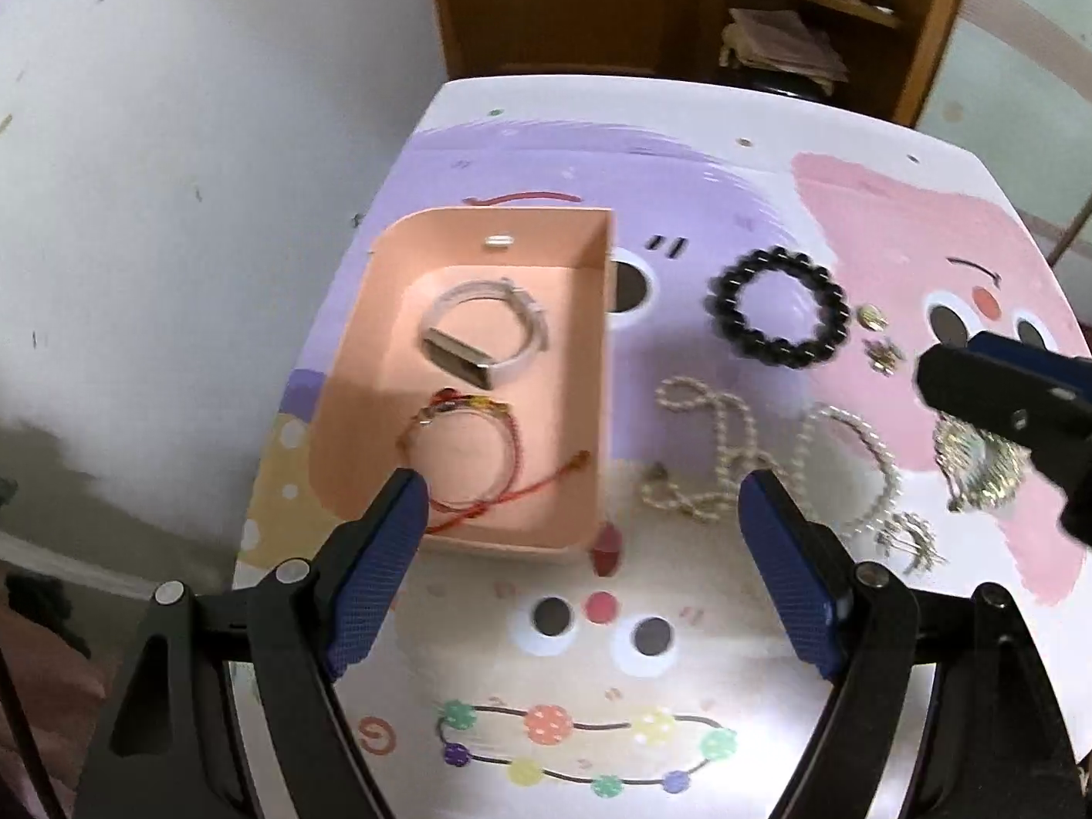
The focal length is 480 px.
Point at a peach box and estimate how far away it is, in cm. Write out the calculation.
Pixel: (380, 380)
Edge pixels: (330, 371), (605, 384)
Span in pixels = sqrt((605 - 330)^2 + (384 - 371)^2) = 275 px
True span: about 13.5 cm
Distance from the camera = focal length * true span / span in pixels = 480 * 13.5 / 275 = 23.6 cm
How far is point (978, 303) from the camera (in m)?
0.277
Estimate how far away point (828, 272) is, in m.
0.273
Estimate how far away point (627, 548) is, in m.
0.200
